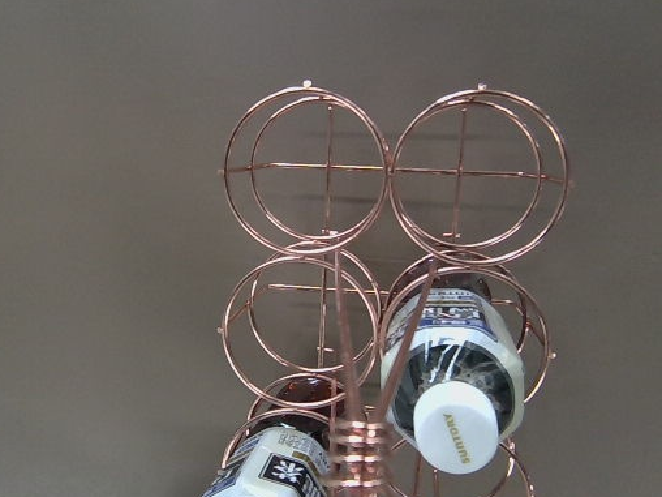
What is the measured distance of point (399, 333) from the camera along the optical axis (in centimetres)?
31.1

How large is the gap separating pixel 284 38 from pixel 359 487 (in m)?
0.358

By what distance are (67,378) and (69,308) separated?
2.35 inches

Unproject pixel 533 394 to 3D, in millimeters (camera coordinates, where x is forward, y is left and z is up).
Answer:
(454, -149, -108)

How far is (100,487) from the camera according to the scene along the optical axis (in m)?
0.494

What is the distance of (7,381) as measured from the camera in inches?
19.48

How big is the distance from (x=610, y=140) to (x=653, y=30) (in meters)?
0.077

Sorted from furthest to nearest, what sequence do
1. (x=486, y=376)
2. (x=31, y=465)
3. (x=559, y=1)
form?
(x=31, y=465), (x=559, y=1), (x=486, y=376)

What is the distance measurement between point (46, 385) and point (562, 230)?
425 millimetres

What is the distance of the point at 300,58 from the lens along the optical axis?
17.81 inches

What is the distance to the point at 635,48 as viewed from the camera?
43.0 centimetres

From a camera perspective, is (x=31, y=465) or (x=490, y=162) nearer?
(x=490, y=162)

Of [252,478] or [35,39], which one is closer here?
[252,478]

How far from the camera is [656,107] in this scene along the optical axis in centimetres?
43.2

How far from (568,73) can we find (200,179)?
10.90 inches

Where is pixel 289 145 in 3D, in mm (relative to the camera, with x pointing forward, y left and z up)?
(458, 31, 77)

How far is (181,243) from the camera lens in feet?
1.547

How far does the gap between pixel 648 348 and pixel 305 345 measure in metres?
0.247

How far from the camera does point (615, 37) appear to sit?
43.1cm

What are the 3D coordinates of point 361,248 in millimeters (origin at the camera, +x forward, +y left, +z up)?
(458, -23, 0)

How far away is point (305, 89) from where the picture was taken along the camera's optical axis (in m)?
0.450

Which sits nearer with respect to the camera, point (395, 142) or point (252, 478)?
point (252, 478)

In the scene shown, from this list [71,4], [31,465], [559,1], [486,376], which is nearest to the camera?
[486,376]
